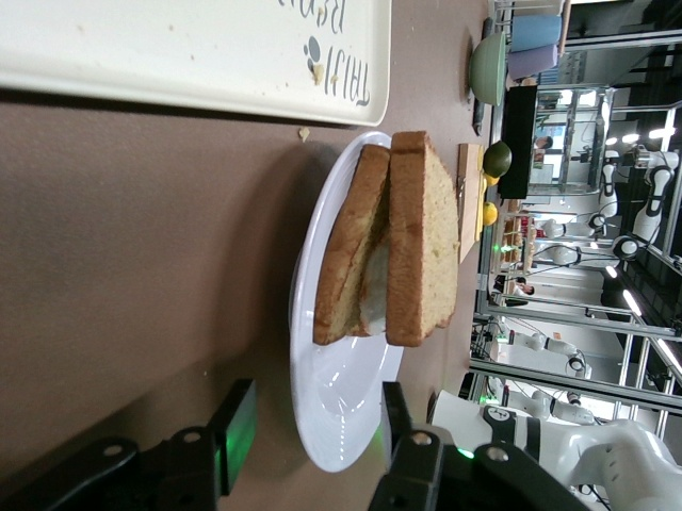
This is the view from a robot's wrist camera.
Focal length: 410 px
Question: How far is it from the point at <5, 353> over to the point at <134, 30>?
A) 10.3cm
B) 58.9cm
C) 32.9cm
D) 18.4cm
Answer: A

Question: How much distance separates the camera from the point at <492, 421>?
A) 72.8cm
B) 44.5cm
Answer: A

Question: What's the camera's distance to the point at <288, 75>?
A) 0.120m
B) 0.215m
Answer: B

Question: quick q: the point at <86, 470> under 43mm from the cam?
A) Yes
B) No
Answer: B

